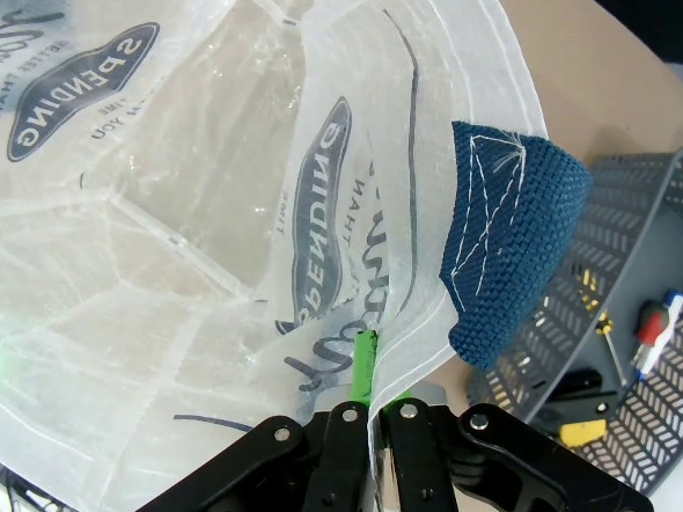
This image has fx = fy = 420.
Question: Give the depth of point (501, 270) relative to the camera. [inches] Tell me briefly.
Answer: About 3.7 inches from the camera.

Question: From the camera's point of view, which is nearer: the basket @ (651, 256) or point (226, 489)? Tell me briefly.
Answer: Point (226, 489), I think.

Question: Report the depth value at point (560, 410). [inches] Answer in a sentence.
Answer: It's about 15.4 inches away.

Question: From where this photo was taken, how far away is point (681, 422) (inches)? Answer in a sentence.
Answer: The depth is 12.1 inches.

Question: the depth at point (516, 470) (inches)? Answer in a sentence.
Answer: I'd say 3.2 inches.

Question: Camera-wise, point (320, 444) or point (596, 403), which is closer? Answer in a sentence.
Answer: That would be point (320, 444).

